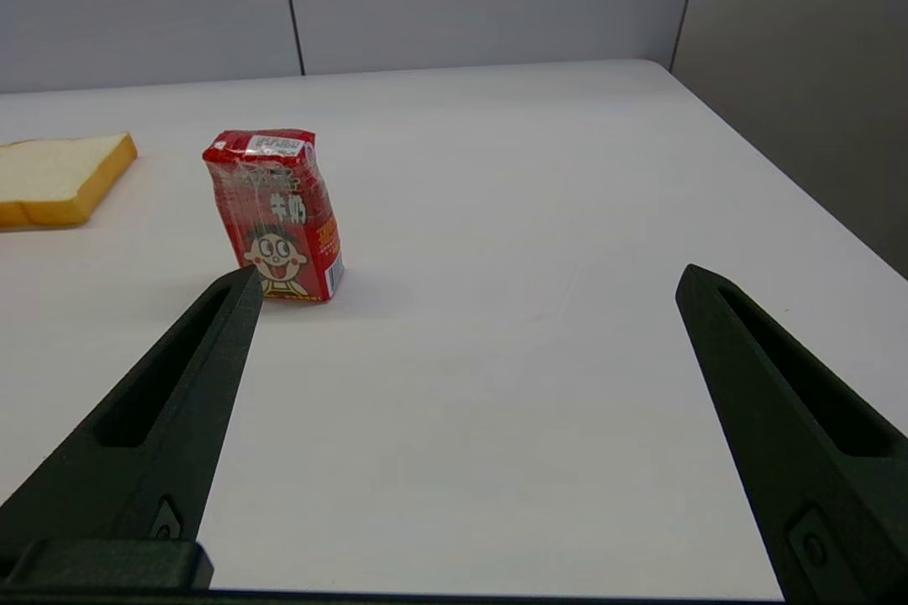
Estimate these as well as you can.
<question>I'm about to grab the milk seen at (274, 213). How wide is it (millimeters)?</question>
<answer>52 millimeters.</answer>
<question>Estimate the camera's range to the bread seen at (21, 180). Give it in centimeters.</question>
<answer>38.2 centimeters.</answer>
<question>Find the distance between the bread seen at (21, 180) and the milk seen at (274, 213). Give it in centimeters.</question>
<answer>25.3 centimeters.</answer>
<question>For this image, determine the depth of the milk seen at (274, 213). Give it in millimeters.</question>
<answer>255 millimeters.</answer>
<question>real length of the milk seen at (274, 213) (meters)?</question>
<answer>0.086 meters.</answer>
